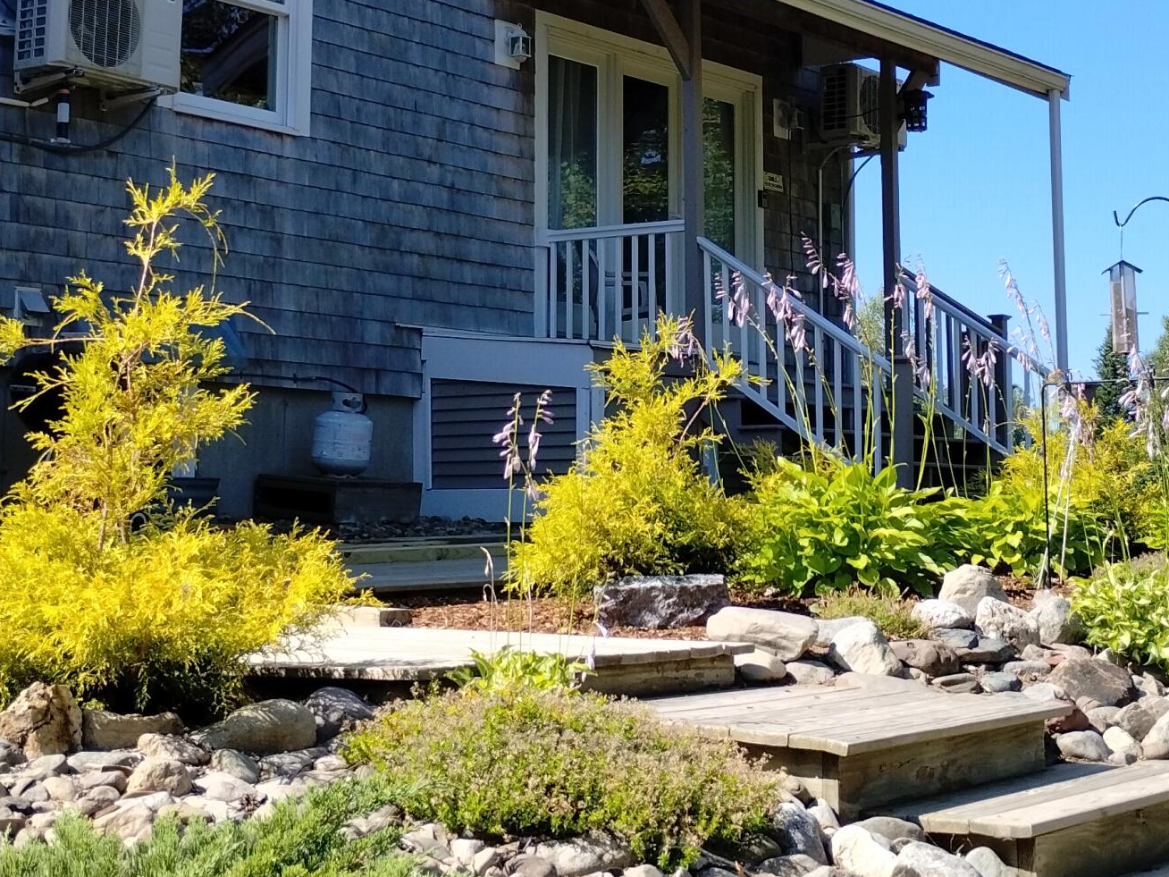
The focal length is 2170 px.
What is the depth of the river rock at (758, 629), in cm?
640.0
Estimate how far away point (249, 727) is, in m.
4.04
